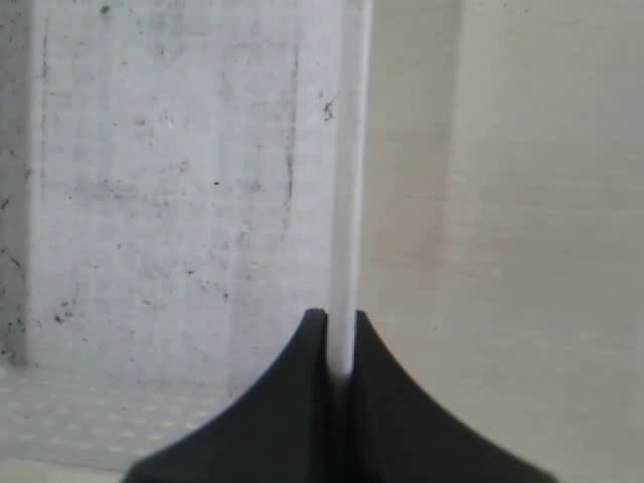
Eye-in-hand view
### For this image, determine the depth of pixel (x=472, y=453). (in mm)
61 millimeters

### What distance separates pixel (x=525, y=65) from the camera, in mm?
170 millimeters

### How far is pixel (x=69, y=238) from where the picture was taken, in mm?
182 millimeters

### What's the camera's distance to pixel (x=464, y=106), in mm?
172 millimeters

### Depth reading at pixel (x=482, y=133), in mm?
172 millimeters

